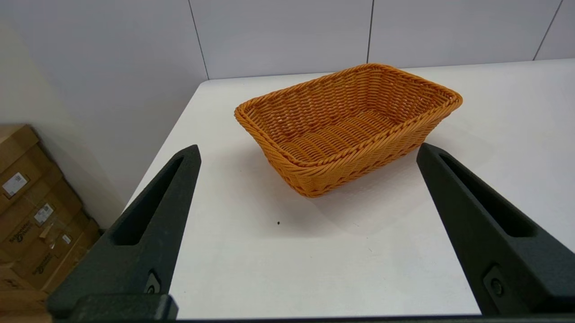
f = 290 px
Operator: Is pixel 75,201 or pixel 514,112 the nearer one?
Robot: Pixel 514,112.
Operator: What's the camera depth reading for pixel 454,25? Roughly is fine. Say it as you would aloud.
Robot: Six hundred sixty-two millimetres.
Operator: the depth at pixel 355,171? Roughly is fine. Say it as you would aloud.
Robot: Three hundred eighty-three millimetres.
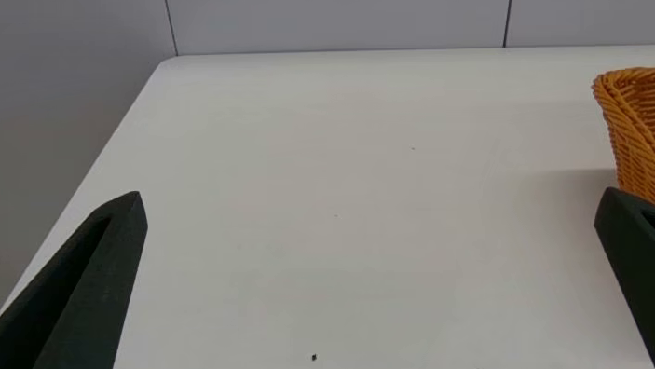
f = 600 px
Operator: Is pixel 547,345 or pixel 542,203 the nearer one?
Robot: Pixel 547,345.
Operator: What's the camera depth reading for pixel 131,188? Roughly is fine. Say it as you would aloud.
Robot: Five hundred twenty-five millimetres.
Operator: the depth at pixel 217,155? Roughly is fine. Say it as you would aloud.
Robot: Five hundred sixty-two millimetres.
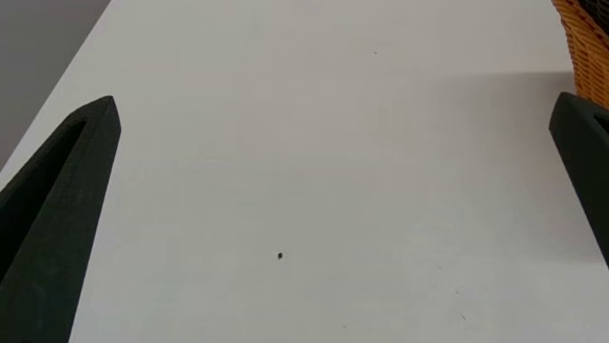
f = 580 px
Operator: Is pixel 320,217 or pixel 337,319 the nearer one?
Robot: Pixel 337,319.
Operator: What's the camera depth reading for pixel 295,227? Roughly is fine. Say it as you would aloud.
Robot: Three hundred eighty-six millimetres.
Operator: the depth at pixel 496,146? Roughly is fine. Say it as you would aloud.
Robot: Four hundred thirty-nine millimetres.
